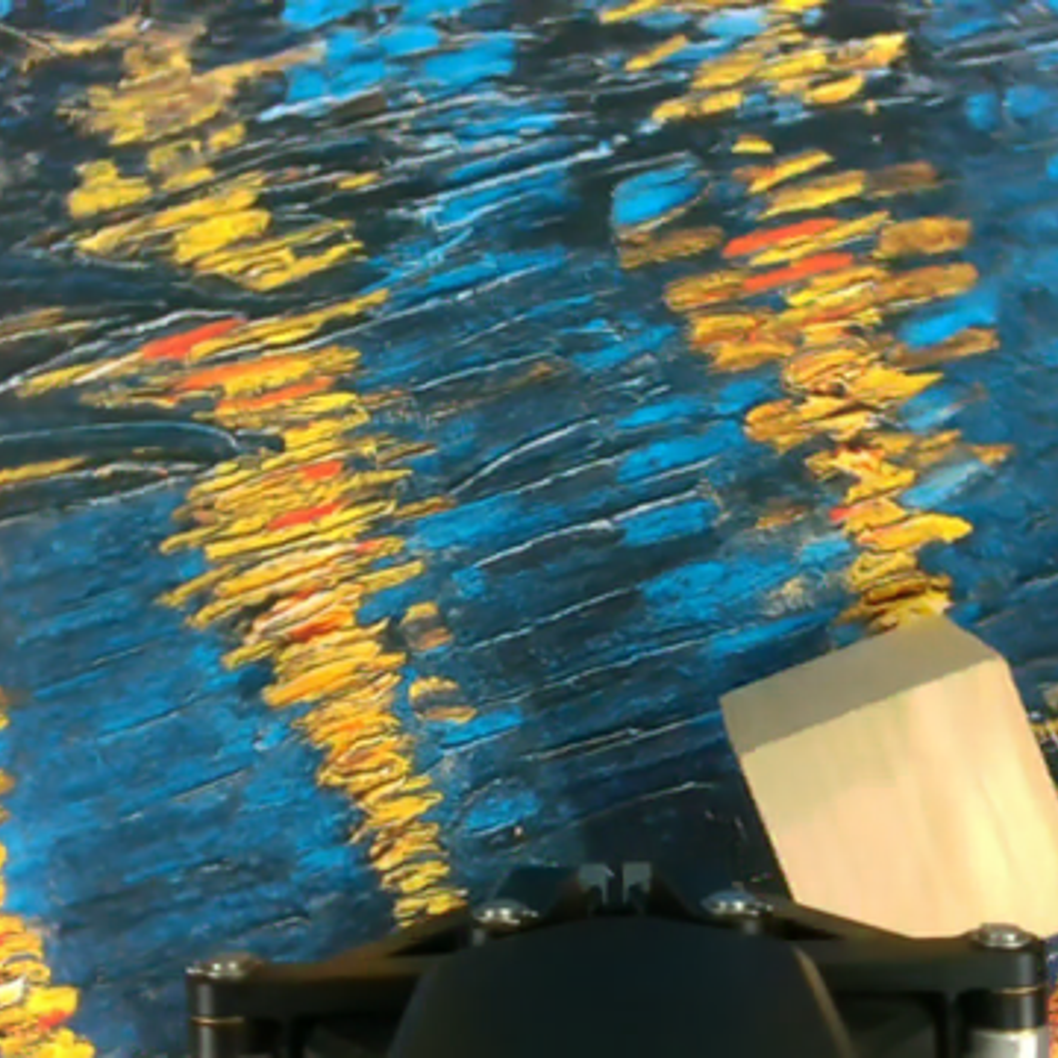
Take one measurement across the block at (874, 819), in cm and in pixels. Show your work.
Actual span ≈ 5.9 cm
Endpoints: (778, 857), (1041, 755)
Span in the image = √((1041 − 778)² + (857 − 755)²) = 282 px
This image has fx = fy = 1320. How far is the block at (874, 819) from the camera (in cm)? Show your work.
Depth = focal length × actual span ÷ span in the image = 1320 × 5.9 ÷ 282 = 27.6 cm
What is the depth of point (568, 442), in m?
0.329
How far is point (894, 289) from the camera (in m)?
0.325
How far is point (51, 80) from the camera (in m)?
0.322
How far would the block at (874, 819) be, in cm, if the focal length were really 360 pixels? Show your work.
Depth = focal length × actual span ÷ span in the image = 360 × 5.9 ÷ 282 = 7.5 cm
